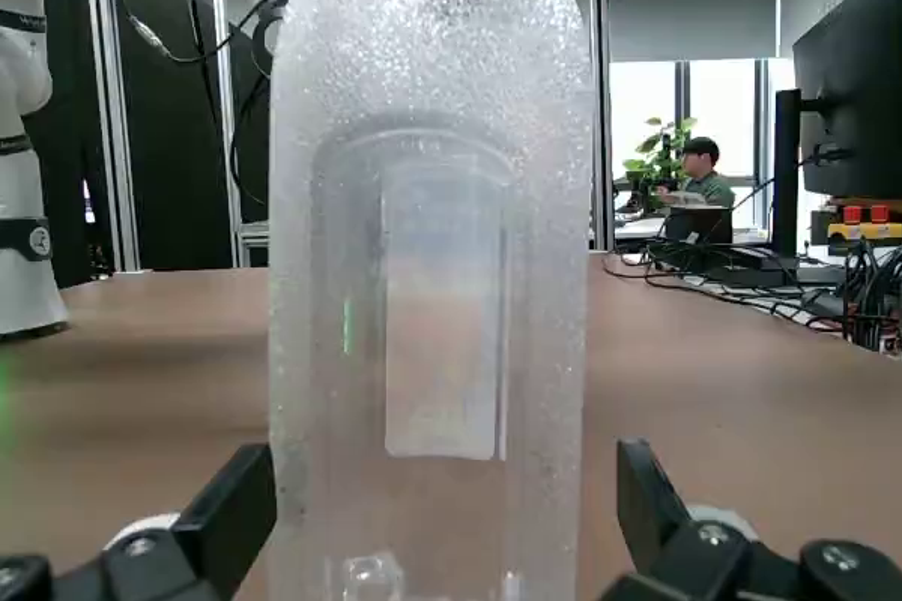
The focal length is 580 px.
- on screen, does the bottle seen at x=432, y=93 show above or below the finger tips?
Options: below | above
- above
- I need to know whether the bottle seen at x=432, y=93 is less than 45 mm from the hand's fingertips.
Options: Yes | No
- No
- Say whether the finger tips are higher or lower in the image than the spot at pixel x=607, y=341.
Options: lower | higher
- lower
